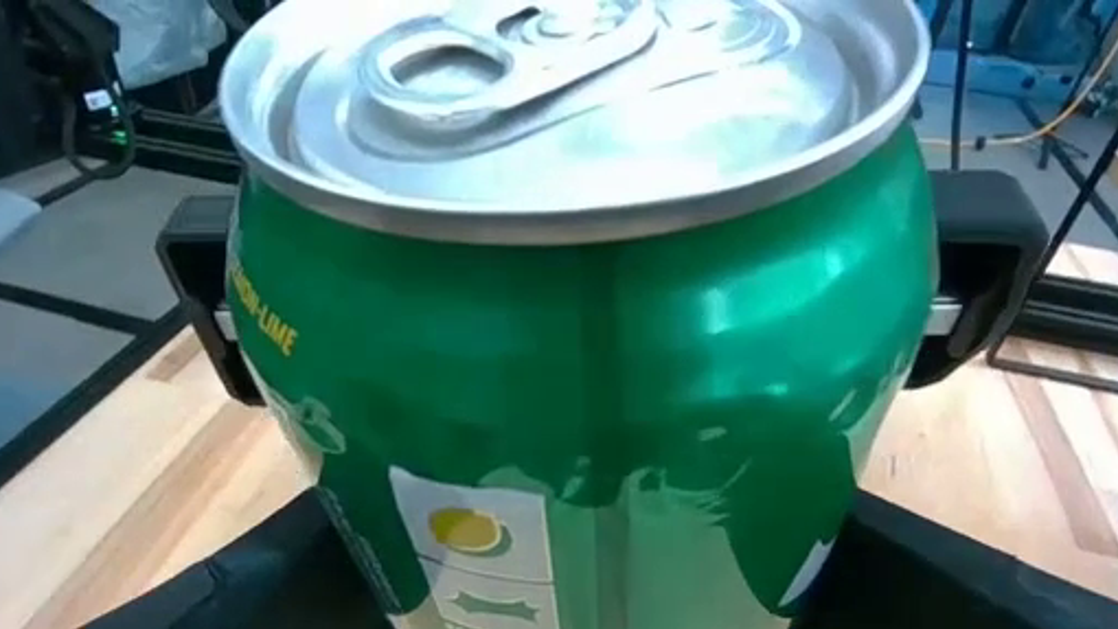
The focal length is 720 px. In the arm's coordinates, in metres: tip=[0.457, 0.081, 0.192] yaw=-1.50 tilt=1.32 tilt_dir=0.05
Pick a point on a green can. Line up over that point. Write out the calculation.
Green can: at (582, 244)
Where the gripper would land: (605, 508)
Gap right in the image: about -0.012 m
Gap up in the image: about -0.028 m (as if seen from straight overhead; perspective puts the point's pixel above the landing spot)
Image right, in the arm's axes = (cos(yaw), sin(yaw)) = (cos(-1.50), sin(-1.50)) = (0.071, -0.997)
Image up, in the arm's axes = (-sin(yaw), cos(yaw)) = (0.997, 0.071)
Move = gap right * image right + gap up * image up = -0.012 * (0.071, -0.997) + (-0.028) * (0.997, 0.071) = (-0.029, 0.010) m
Target = tip + move = (0.457, 0.081) + (-0.029, 0.010) = (0.428, 0.091) m
Distance to move = sqrt((-0.029)^2 + 0.010^2) = 0.031 m
Lined up to begin with (within 0.02 m)? 0.031 >= 0.02, so no
